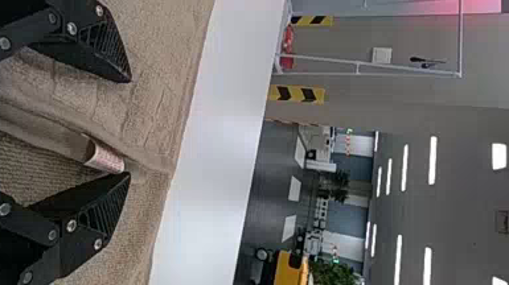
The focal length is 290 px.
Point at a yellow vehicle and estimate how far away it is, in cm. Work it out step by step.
Position in the image: (286, 267)
Opposite edges: (263, 267), (307, 267)
Size in pixels = 307 - 263 = 44 px
Real size ≈ 63.1 cm
Depth = focal length · real size / size in pixels = 290 · 63.1 / 44 = 415.9 cm
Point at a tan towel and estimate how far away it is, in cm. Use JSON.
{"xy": [140, 116], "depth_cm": 21.6}
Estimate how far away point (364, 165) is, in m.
13.622
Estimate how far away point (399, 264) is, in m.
7.063
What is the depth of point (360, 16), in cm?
219.5
